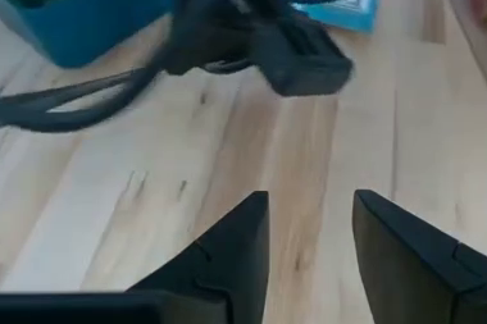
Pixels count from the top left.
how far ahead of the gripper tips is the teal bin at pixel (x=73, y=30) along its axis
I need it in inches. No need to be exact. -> 9 inches.
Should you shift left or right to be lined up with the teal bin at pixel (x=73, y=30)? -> Left.
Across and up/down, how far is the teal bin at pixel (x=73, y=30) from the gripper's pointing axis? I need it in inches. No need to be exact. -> 6 inches to the left, 1 inch up.
